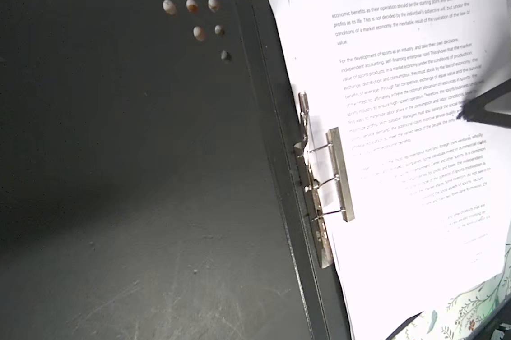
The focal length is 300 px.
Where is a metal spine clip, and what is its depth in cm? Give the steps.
Pixel: (313, 185)
Edge pixels: (302, 182), (346, 173)
Size in pixels = √((346 - 302)² + (182 - 173)²) = 45 px
Real size ≈ 3.6 cm
Distance = focal length × real size / size in pixels = 300 × 3.6 / 45 = 24.0 cm
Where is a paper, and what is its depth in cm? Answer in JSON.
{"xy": [400, 44], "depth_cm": 28.0}
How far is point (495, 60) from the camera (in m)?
0.335
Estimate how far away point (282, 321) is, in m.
0.232
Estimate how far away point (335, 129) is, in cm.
23.6
